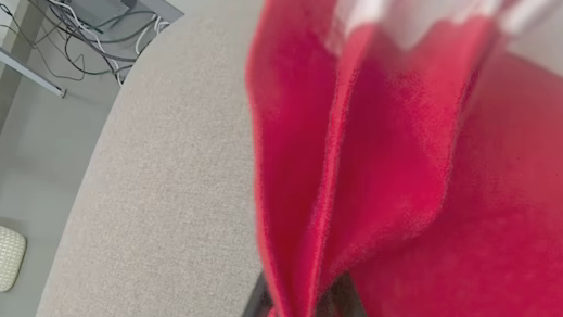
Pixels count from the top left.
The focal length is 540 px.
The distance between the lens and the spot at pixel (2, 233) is 5 ft.
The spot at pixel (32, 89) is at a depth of 7 ft.
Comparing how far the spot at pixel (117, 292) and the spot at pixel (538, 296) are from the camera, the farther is the spot at pixel (117, 292).
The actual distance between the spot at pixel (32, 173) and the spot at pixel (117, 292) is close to 5 ft.
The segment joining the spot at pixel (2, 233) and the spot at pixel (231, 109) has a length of 4 ft.
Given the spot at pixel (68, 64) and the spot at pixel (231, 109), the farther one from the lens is the spot at pixel (68, 64).
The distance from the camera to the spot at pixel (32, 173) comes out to 6 ft.
